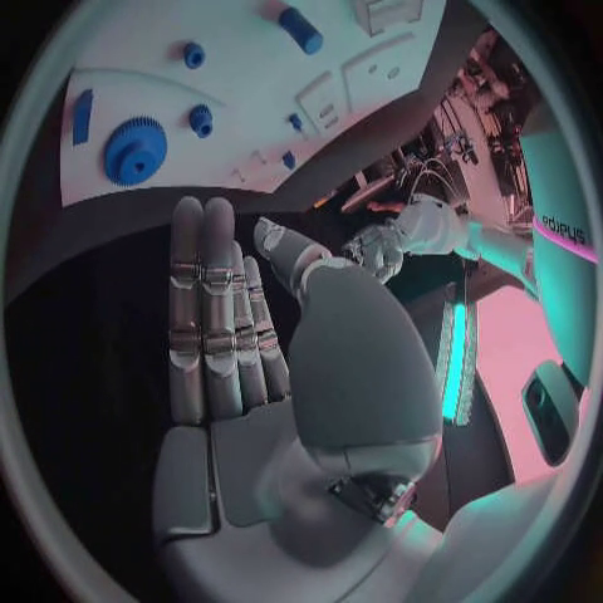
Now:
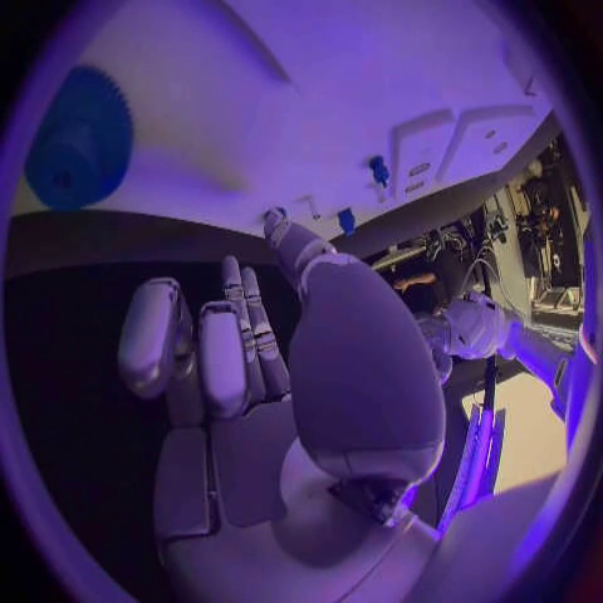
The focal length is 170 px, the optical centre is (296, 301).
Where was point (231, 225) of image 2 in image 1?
[211, 182]
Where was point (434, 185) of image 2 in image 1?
[350, 117]
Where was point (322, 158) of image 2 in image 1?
[256, 127]
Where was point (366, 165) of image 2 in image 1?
[287, 120]
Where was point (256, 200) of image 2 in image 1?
[224, 162]
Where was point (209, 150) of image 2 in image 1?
[196, 142]
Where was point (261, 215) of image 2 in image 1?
[229, 171]
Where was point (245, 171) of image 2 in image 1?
[215, 147]
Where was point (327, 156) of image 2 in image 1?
[259, 125]
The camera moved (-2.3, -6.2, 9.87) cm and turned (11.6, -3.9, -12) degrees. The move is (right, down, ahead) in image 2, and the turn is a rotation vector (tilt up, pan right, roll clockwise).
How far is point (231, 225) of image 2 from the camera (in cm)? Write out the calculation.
In image 1: (211, 182)
Lens distortion: too large to triangulate
Depth ≈ 15.5 cm
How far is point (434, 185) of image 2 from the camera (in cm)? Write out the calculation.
In image 1: (350, 117)
Lens distortion: too large to triangulate
Depth ≈ 16.7 cm
